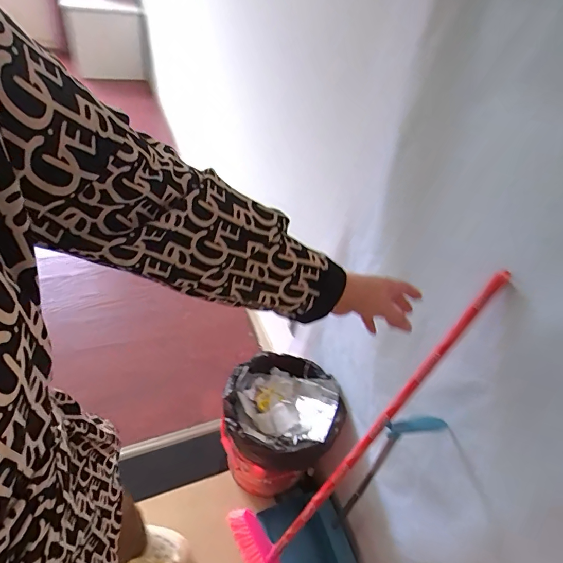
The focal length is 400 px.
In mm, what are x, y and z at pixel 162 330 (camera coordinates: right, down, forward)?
(-514, 212, 1725)

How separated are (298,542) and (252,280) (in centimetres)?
106.4

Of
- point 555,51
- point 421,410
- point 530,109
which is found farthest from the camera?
point 421,410

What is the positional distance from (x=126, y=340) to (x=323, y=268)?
1.43 metres

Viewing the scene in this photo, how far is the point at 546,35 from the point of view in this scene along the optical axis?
370mm

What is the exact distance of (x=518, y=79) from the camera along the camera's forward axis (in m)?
0.48

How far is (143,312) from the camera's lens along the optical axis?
5.664 ft

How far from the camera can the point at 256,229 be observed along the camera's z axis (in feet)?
1.39

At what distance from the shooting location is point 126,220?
342 millimetres

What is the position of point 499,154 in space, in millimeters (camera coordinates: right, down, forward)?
(359, -210, 657)

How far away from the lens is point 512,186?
694 mm

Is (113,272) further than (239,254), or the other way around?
(113,272)

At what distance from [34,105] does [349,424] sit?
1082 millimetres

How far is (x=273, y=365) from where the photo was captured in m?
1.23

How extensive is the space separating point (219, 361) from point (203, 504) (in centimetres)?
60.9

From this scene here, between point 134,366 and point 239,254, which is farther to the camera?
point 134,366

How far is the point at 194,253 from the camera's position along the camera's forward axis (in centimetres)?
38.8

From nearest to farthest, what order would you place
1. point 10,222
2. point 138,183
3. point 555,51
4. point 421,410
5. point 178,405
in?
point 10,222
point 138,183
point 555,51
point 421,410
point 178,405

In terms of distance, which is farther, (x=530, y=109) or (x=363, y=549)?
(x=363, y=549)

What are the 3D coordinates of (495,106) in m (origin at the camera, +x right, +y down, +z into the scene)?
(0.303, -0.247, 0.566)

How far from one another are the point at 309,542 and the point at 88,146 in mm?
1254

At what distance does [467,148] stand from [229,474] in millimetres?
1138

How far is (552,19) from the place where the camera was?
0.33 metres
